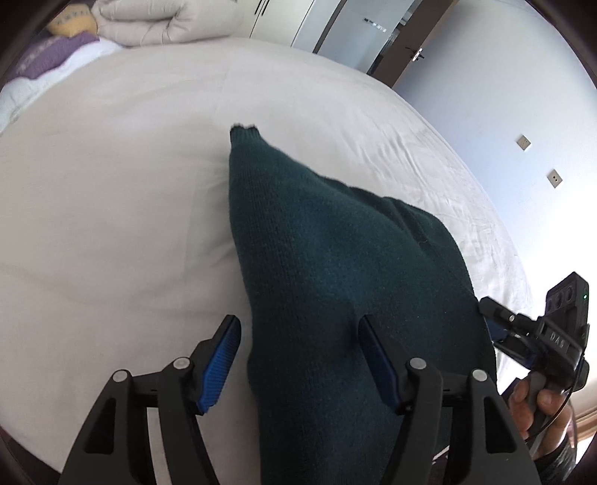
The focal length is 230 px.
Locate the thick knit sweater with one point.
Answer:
(336, 284)

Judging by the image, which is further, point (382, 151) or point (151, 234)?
point (382, 151)

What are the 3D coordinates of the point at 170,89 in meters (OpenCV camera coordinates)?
(-0.204, -0.271, 0.251)

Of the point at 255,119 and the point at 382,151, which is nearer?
the point at 255,119

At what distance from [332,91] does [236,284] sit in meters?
0.556

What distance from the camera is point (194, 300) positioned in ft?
0.466

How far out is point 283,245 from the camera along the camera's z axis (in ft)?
0.364

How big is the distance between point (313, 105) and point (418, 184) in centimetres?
24.1

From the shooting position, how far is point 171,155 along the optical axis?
0.640 ft

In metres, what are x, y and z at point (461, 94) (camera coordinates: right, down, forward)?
(1.218, -1.219, 1.046)

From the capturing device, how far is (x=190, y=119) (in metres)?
0.231

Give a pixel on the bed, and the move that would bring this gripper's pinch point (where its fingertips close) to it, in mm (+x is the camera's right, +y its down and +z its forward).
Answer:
(112, 209), offset (-156, -76, 14)

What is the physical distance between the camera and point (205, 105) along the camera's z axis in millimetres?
256

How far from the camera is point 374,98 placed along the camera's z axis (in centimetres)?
60.6

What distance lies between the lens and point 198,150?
8.33 inches

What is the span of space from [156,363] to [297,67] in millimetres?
781

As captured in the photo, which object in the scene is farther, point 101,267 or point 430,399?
point 101,267

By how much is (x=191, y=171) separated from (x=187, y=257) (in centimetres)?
9.6

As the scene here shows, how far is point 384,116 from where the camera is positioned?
0.504 metres
